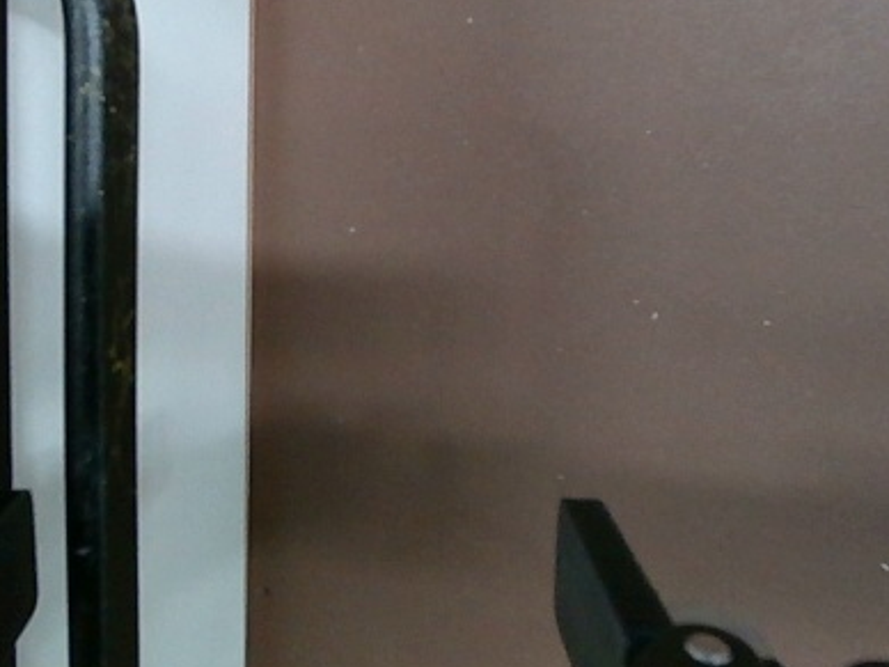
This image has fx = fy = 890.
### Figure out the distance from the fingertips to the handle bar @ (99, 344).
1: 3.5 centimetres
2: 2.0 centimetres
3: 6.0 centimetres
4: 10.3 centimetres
3

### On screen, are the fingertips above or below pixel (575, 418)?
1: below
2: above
1

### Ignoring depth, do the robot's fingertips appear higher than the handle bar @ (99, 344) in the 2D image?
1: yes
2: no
2

